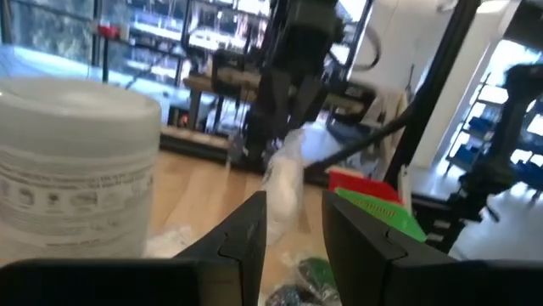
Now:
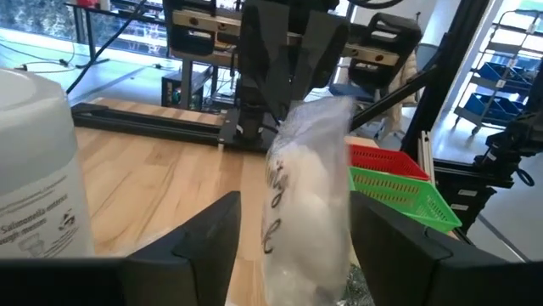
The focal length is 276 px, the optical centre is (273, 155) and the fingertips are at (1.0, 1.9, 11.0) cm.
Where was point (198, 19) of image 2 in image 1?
[232, 77]
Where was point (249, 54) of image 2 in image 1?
[263, 100]
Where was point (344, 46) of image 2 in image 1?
[325, 99]
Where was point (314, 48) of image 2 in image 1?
[304, 100]
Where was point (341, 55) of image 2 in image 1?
[323, 105]
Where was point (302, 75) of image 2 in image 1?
[296, 115]
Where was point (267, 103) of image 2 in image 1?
[272, 131]
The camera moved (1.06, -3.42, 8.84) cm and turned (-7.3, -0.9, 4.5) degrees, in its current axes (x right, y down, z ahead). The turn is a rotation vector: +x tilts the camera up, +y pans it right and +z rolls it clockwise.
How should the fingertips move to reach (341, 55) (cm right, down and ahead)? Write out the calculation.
Match in image 1: (323, 105)
Lens distortion: too large to triangulate
Depth ≈ 21.7 cm
Right of the camera = (x - centre x) × depth / focal length = (341 - 273) × 21.7 / 276 = 5.3 cm
Down from the camera = (y - centre y) × depth / focal length = (55 - 155) × 21.7 / 276 = -7.9 cm
From the fingertips = (right, down, depth) - fingertips = (5.3, -7.9, 21.7) - (1.0, 1.9, 11.0) = (4.3, -9.8, 10.7) cm
Would closing now pinch that exact spot? no
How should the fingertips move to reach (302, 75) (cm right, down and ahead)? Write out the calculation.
Match in image 1: (296, 115)
Lens distortion: small
With the camera's turn undone = (296, 115) rotated by (7.3, 0.9, -4.5) degrees = (296, 76)
Shift in x = 296 - 302 = -6 px, too small to triangulate
Depth ≈ 17.3 cm
Right of the camera = (x - centre x) × depth / focal length = (302 - 273) × 17.3 / 276 = 1.8 cm
Down from the camera = (y - centre y) × depth / focal length = (75 - 155) × 17.3 / 276 = -5.0 cm
From the fingertips = (right, down, depth) - fingertips = (1.8, -5.0, 17.3) - (1.0, 1.9, 11.0) = (0.8, -6.9, 6.3) cm
Would closing now pinch that exact spot? no
